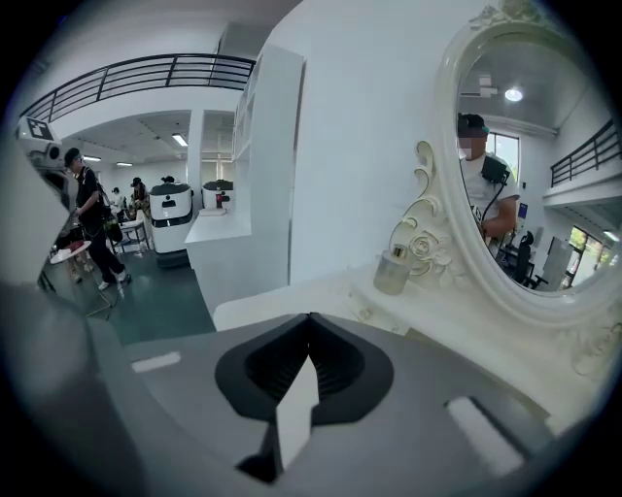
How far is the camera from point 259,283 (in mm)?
1103

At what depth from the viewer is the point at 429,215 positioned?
0.295 metres

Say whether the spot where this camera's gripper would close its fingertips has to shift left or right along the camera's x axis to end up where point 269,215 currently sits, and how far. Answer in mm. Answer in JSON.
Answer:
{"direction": "left", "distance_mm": 270}

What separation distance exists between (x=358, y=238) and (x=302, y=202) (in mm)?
473

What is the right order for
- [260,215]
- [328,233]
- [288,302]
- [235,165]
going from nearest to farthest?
[288,302], [328,233], [260,215], [235,165]

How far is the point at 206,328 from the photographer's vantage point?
1.098m

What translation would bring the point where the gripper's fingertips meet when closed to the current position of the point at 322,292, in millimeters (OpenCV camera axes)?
(44, 105, 379)

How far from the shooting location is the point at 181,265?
1874mm

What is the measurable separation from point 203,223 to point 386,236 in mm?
1327

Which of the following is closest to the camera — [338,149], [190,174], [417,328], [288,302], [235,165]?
[417,328]

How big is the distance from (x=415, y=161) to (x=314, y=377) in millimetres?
596

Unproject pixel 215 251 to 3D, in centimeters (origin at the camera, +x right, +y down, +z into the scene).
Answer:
(-60.0, 3.6, 82.7)

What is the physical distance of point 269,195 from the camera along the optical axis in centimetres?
90.2

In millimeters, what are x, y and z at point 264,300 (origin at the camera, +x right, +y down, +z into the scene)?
(-135, 158, 403)

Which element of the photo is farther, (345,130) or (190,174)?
(190,174)

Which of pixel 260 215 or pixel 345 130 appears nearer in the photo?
pixel 345 130

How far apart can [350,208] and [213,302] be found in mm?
1105

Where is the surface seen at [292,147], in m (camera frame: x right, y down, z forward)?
(-0.126, -0.652, 0.856)

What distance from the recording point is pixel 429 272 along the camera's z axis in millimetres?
304

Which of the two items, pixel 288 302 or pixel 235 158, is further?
pixel 235 158

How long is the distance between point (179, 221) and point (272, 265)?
1853 millimetres

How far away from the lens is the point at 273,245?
3.432ft

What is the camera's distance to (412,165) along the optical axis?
0.345 metres

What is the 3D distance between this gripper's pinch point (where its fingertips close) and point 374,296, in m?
0.276

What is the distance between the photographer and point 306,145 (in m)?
0.780

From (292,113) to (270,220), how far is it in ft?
2.441

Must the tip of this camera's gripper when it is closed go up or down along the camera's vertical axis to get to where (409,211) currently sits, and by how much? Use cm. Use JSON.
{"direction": "up", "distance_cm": 14.5}
